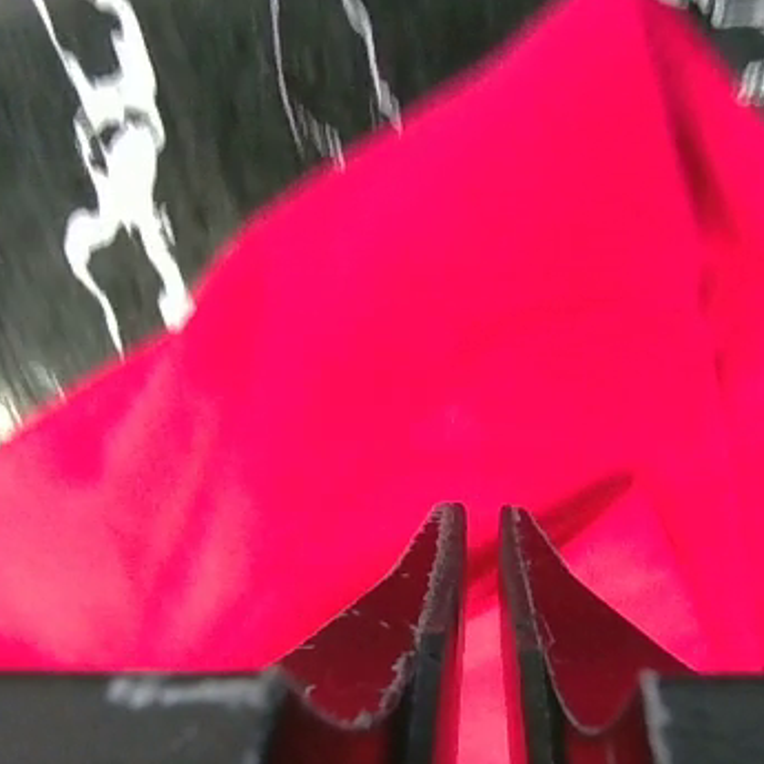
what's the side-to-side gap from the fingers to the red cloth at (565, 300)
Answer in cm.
right: 1.6
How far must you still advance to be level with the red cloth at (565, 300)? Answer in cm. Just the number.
3.9
